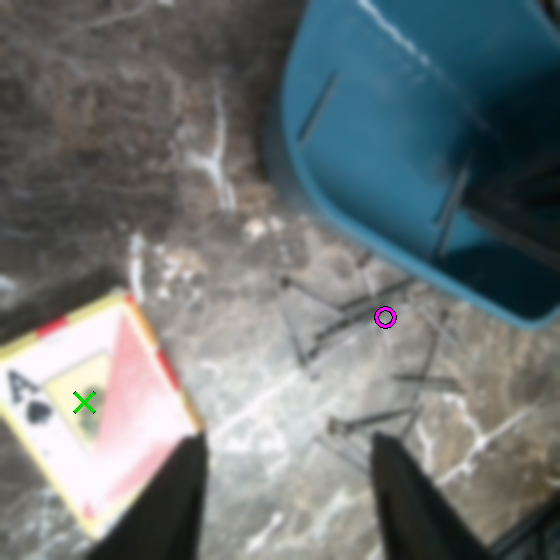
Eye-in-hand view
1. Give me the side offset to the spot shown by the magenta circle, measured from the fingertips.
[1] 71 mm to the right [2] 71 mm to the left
[1] 71 mm to the right
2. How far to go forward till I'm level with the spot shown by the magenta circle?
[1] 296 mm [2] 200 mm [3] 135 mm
[3] 135 mm
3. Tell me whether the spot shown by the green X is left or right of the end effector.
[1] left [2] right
[1] left
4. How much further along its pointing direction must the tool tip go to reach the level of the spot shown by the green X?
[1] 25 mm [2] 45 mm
[2] 45 mm
